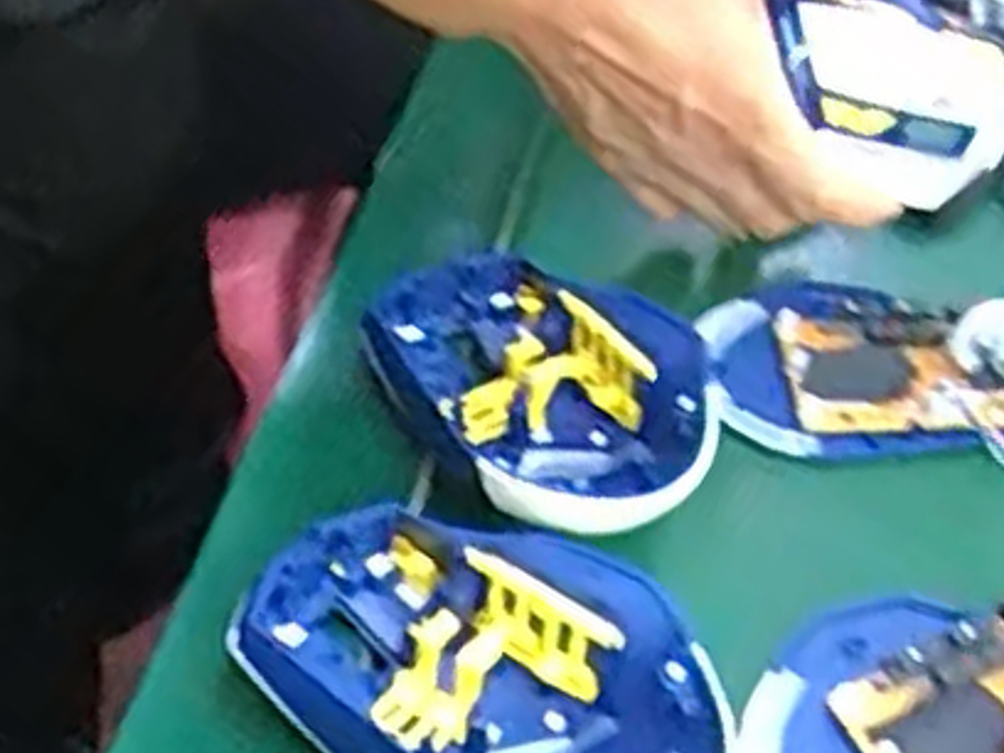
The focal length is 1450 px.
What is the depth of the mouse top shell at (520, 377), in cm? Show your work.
Opposite edges: (377, 381), (714, 381)
True size ≈ 9.5 cm
Size in pixels = 714 - 377 = 337 px
Distance = focal length * true size / size in pixels = 1450 * 9.5 / 337 = 40.9 cm
